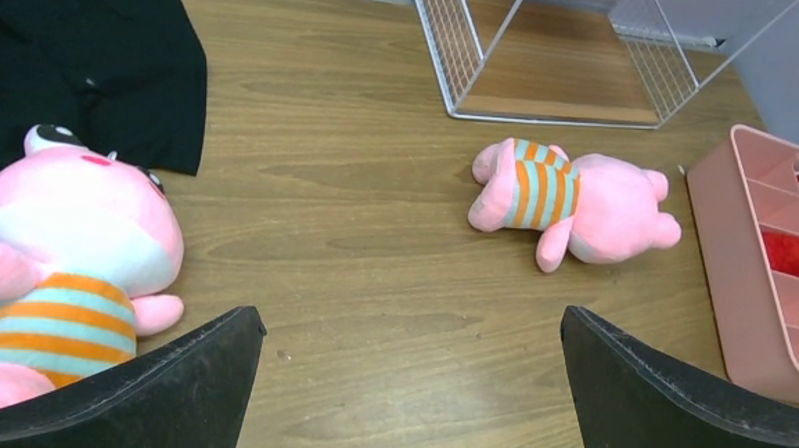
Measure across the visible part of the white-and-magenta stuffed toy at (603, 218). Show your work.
Real span ≈ 19.8 cm
Edges: (479, 196), (680, 232)
Span in pixels = sqrt((680 - 479)^2 + (232 - 196)^2) = 204 px
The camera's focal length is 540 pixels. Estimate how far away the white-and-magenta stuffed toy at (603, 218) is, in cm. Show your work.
Distance = focal length * real span / span in pixels = 540 * 19.8 / 204 = 52.4 cm
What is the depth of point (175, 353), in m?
0.108
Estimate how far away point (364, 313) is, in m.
0.448
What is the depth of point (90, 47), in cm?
44.9
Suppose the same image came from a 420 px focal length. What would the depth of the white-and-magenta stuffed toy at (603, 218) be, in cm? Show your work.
Distance = focal length * real span / span in pixels = 420 * 19.8 / 204 = 40.8 cm
